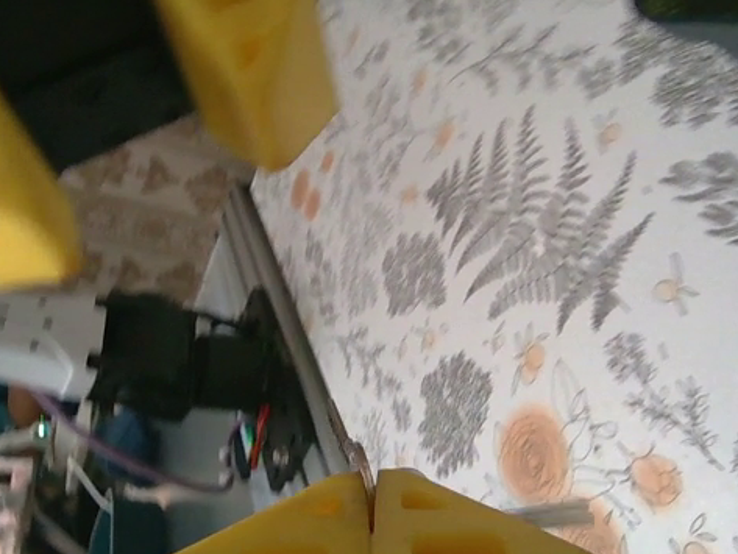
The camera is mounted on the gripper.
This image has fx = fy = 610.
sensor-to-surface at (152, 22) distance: 15cm
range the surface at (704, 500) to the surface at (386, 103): 33cm
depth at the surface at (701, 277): 21cm
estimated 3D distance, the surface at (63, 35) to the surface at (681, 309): 21cm
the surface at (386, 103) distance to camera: 44cm
